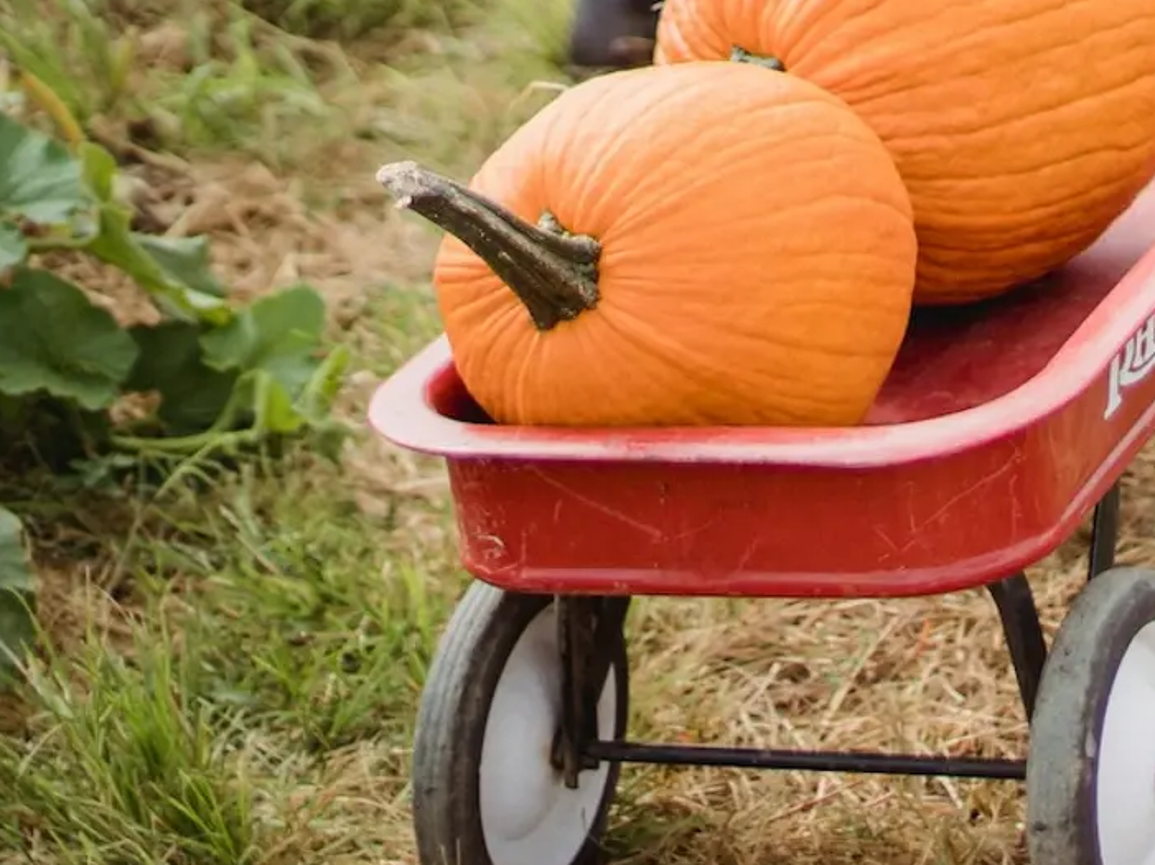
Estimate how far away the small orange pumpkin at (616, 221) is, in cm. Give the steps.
Edges: (389, 194), (907, 194)
Physical size ≈ 37.3 cm
Size in pixels = 907 − 389 = 518 px
Focal length ≈ 2790 px
Distance from the camera = focal length × physical size / size in pixels = 2790 × 37.3 / 518 = 200.9 cm
